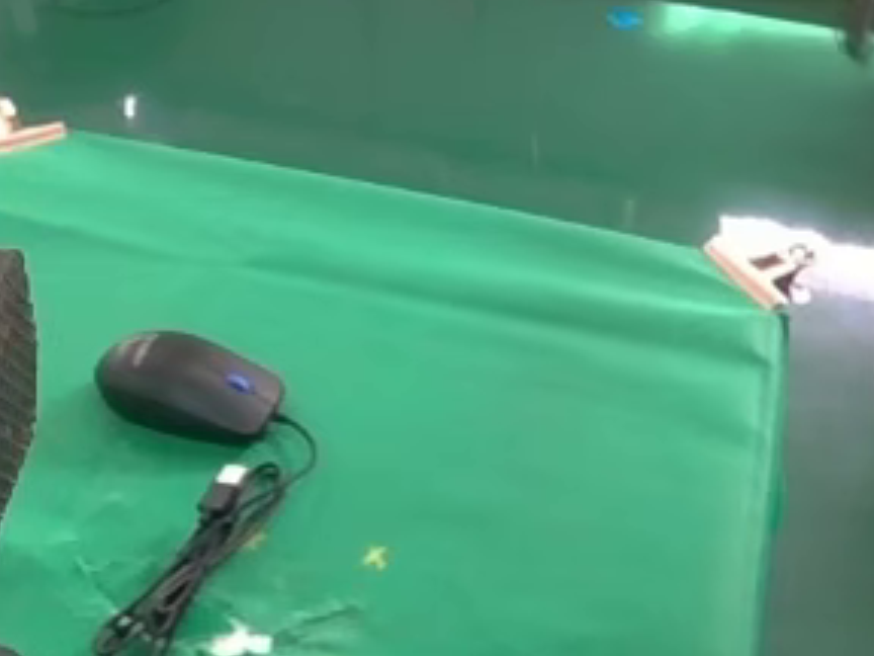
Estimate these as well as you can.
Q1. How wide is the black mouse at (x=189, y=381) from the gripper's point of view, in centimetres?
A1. About 5.6 centimetres, judging by the image.

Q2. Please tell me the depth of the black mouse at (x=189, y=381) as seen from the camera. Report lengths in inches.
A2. Its depth is about 29.4 inches.

